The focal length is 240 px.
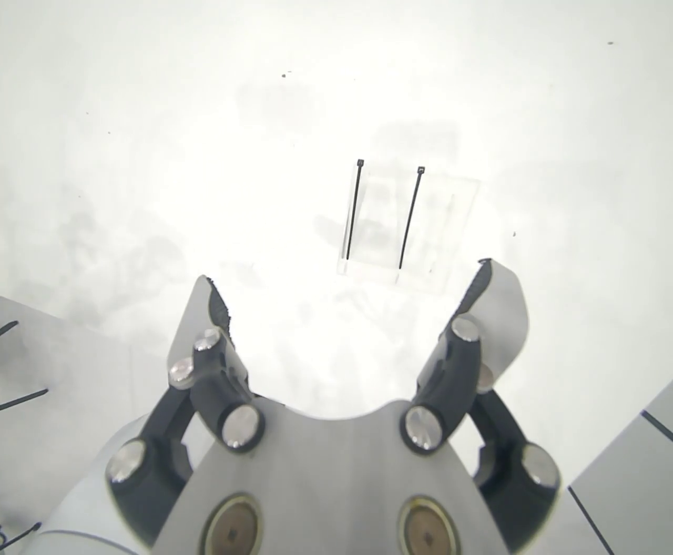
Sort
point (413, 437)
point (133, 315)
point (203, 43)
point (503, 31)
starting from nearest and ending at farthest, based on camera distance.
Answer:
1. point (413, 437)
2. point (503, 31)
3. point (203, 43)
4. point (133, 315)

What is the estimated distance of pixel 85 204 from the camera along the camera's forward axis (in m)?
0.27

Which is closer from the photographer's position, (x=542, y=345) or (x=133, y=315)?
(x=542, y=345)

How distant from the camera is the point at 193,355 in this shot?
0.08 metres

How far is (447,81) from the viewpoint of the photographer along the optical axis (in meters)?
0.18

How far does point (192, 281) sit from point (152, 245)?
0.06 metres

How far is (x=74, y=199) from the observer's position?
0.884 ft

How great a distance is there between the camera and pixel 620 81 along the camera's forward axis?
164 millimetres

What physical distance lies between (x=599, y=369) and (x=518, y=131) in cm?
24.2

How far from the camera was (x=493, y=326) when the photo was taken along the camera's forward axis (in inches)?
3.15

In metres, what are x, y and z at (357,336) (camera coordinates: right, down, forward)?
(0.007, 0.087, 0.269)

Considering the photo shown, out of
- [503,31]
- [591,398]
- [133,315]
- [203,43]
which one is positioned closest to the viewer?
[503,31]

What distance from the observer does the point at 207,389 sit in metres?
0.07

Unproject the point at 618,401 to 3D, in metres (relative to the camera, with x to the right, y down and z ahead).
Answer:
(0.270, 0.143, 0.236)

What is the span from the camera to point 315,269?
0.836 ft

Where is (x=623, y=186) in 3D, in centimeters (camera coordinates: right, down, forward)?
(21.3, -5.8, 18.3)

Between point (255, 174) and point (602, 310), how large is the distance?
353 millimetres

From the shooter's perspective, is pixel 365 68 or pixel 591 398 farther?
pixel 591 398

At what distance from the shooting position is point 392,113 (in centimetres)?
19.7

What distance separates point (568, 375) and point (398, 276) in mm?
199

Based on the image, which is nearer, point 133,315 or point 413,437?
point 413,437

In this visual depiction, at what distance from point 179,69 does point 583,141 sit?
34.4 cm

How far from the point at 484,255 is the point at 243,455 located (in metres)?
0.23
